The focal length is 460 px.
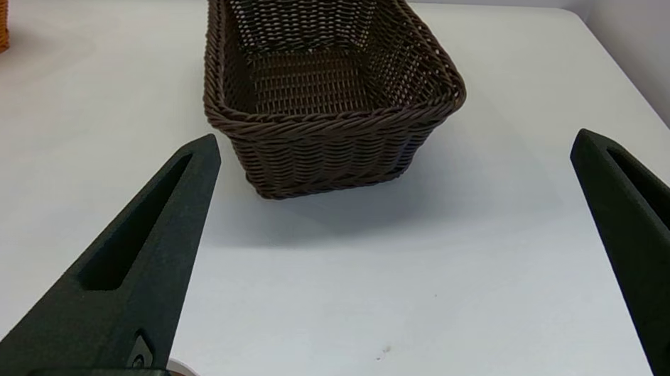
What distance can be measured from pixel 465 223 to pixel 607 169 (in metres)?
0.269

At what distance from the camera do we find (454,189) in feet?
1.305

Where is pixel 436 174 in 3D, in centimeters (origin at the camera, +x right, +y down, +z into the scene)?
(9.2, -1.2, 41.3)

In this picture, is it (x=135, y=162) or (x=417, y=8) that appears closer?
(x=135, y=162)

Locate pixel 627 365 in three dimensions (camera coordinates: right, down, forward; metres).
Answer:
(0.178, 0.108, 0.276)

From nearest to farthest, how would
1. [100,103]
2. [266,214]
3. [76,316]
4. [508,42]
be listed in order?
1. [76,316]
2. [266,214]
3. [100,103]
4. [508,42]

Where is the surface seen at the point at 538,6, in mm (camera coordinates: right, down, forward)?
(322, -288, 699)

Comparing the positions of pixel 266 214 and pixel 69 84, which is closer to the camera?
pixel 266 214

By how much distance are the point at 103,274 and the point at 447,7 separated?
73.3 centimetres

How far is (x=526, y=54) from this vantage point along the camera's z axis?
59.6 cm

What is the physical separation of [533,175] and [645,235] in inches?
13.56

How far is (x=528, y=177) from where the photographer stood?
0.410 m

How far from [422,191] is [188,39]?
1.364ft

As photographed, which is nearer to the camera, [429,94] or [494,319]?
[494,319]

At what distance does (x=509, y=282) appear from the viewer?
32.4 cm

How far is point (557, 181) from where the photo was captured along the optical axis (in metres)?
0.404

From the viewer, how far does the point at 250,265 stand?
0.339 m

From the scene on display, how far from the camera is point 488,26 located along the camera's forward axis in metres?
0.659

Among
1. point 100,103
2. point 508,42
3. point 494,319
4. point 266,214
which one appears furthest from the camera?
point 508,42

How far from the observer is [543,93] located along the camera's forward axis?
520mm

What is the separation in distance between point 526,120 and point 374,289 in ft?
0.910

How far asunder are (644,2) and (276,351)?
1.971ft

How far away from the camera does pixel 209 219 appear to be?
373 mm
